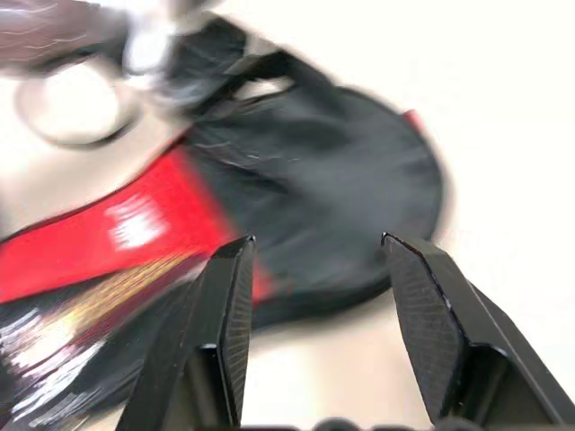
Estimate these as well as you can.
<question>What distance is point 173,143 from the camera at? Answer in millimeters. Number only.</question>
<answer>262</answer>
<question>How far away does point 405,310 sit from the point where this was shot? Answer in millimeters. Number only.</question>
<answer>87</answer>
<question>Let me know the depth of point 225,271. Answer in millimeters. Number only.</question>
<answer>76</answer>
<question>Checking: how far is point 225,174 from my camera right now? Answer in millimeters. Number only.</question>
<answer>247</answer>
<question>Which is farther from the spot the photo was taken from, point 428,338 or point 132,199?</question>
<answer>point 132,199</answer>
<question>Work out how far point 174,169 is from the camera's viewpoint. Answer in millimeters. Number only.</question>
<answer>254</answer>
